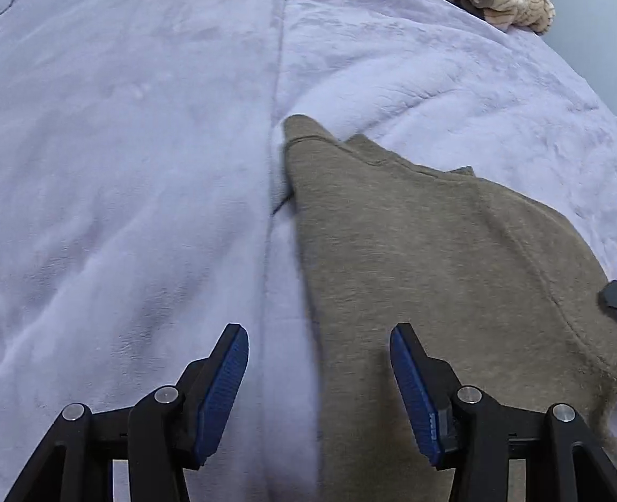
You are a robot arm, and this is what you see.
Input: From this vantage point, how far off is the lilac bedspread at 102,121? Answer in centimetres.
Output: About 22.4 centimetres
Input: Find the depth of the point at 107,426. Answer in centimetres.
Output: About 6.5 centimetres
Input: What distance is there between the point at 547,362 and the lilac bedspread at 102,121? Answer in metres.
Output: About 0.374 metres
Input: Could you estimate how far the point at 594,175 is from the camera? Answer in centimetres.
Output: About 32.4 centimetres
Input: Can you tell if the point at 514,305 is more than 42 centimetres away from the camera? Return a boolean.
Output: False
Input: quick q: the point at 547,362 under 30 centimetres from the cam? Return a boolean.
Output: True
